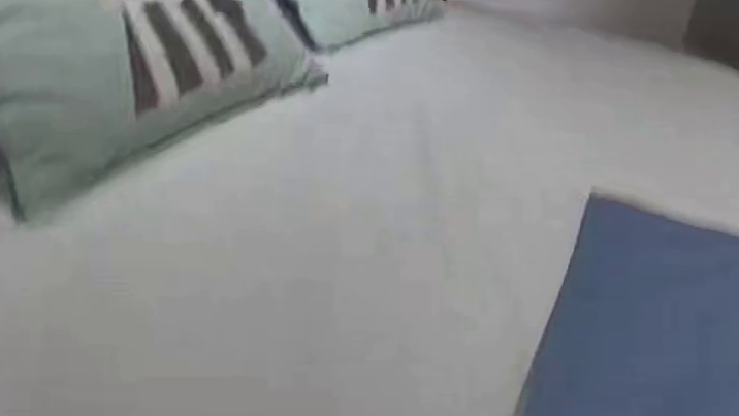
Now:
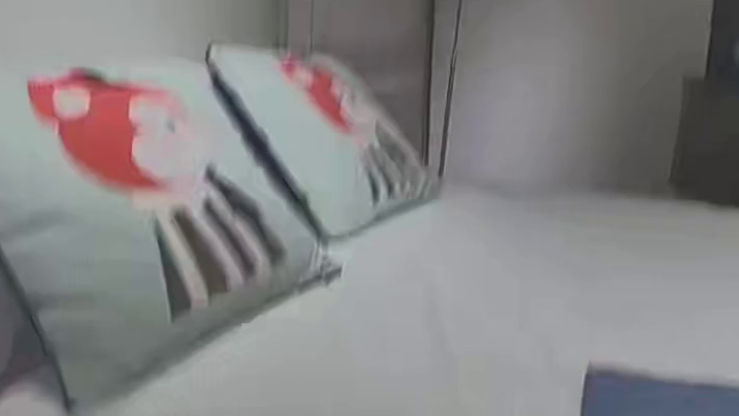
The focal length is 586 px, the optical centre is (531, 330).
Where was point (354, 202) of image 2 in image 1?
[349, 12]
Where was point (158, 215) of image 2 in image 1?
[129, 6]
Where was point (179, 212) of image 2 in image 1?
[153, 4]
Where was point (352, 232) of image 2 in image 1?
[344, 43]
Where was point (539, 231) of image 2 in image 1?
[543, 63]
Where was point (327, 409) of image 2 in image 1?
[296, 213]
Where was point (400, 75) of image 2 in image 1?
out of view
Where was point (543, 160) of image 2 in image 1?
[553, 4]
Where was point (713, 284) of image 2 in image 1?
[722, 139]
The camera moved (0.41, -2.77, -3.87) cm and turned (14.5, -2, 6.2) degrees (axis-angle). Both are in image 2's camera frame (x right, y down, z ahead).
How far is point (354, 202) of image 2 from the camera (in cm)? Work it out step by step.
Same point in image 1: (349, 12)
Lens distortion: too large to triangulate
Depth by eye ≈ 93.5 cm
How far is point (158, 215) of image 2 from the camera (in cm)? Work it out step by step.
Same point in image 1: (129, 6)
Lens distortion: too large to triangulate
Depth by eye ≈ 50.5 cm
